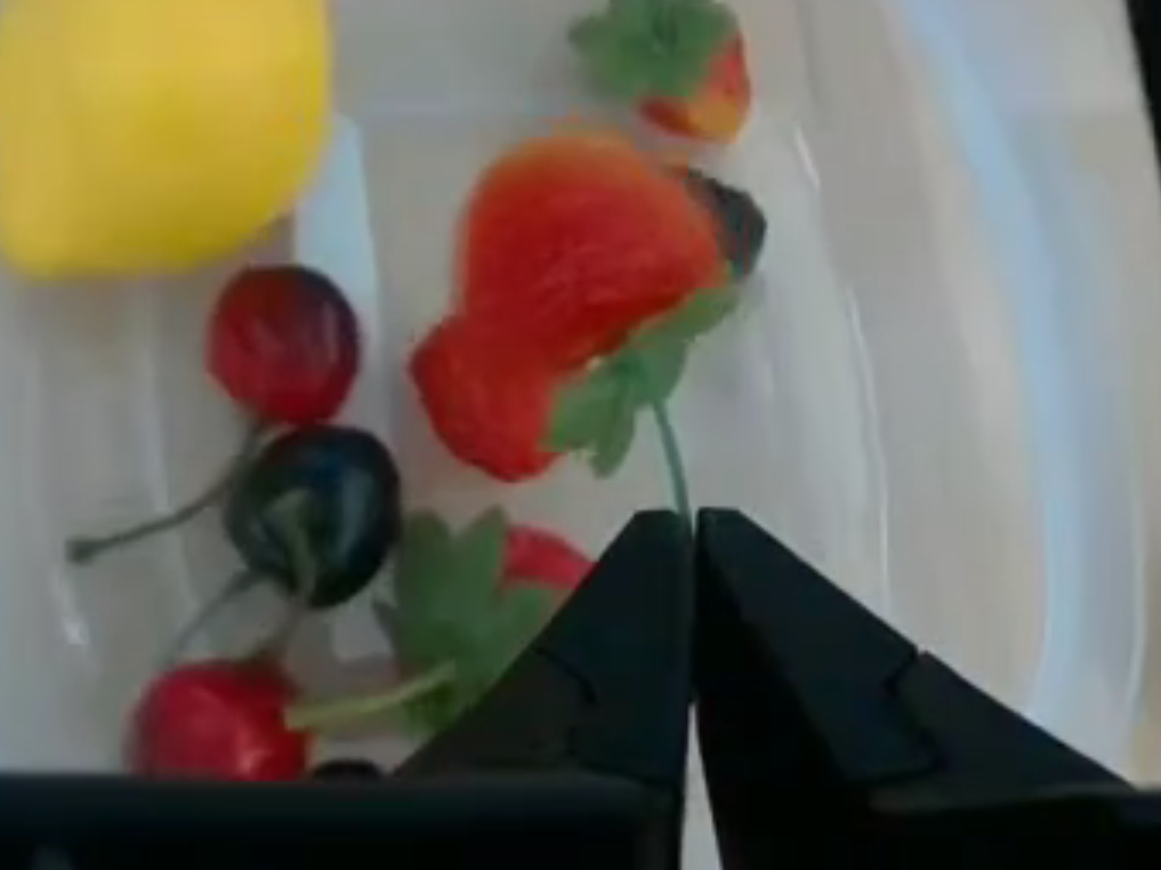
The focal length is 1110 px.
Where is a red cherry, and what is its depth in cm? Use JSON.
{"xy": [285, 323], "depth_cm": 15.2}
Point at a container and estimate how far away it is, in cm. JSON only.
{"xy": [5, 412], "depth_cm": 16.4}
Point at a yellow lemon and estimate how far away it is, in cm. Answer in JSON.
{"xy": [148, 118], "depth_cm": 13.4}
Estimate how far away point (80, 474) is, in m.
0.17
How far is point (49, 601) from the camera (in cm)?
16.2
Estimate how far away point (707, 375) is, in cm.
20.5
